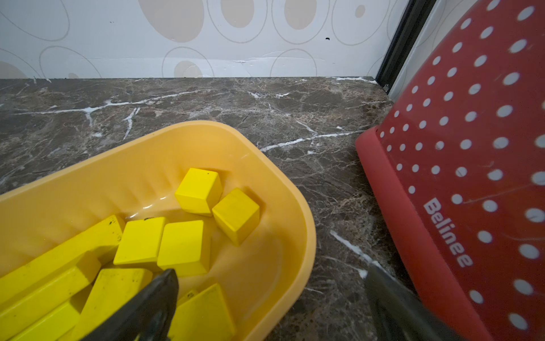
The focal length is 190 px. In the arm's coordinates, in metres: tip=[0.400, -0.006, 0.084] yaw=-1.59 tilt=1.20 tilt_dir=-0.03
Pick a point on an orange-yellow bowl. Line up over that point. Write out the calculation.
Orange-yellow bowl: at (141, 177)
Where the gripper would land: (269, 304)
Error right in the image: about -0.121 m
Error up in the image: about 0.086 m
Image right, in the arm's axes = (cos(yaw), sin(yaw)) = (cos(-1.59), sin(-1.59)) = (-0.019, -1.000)
Image up, in the arm's axes = (-sin(yaw), cos(yaw)) = (1.000, -0.019)
Move = error right * image right + error up * image up = -0.121 * (-0.019, -1.000) + 0.086 * (1.000, -0.019) = (0.088, 0.119) m
Target = tip + move = (0.400, -0.006) + (0.088, 0.119) = (0.488, 0.113) m
Length of the move = sqrt(0.088^2 + 0.119^2) = 0.148 m
Already lined up (within 0.02 m)? 0.148 >= 0.02, so no
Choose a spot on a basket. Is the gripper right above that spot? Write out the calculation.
Basket: at (442, 177)
Where the gripper would land: (269, 304)
Error right in the image: about 0.124 m
Error up in the image: about 0.064 m
Image right, in the arm's axes = (cos(yaw), sin(yaw)) = (cos(-1.59), sin(-1.59)) = (-0.019, -1.000)
Image up, in the arm's axes = (-sin(yaw), cos(yaw)) = (1.000, -0.019)
Move = error right * image right + error up * image up = 0.124 * (-0.019, -1.000) + 0.064 * (1.000, -0.019) = (0.062, -0.125) m
Target = tip + move = (0.400, -0.006) + (0.062, -0.125) = (0.462, -0.131) m
Length of the move = sqrt(0.062^2 + (-0.125)^2) = 0.140 m
Lined up (within 0.02 m)? 0.140 >= 0.02, so no
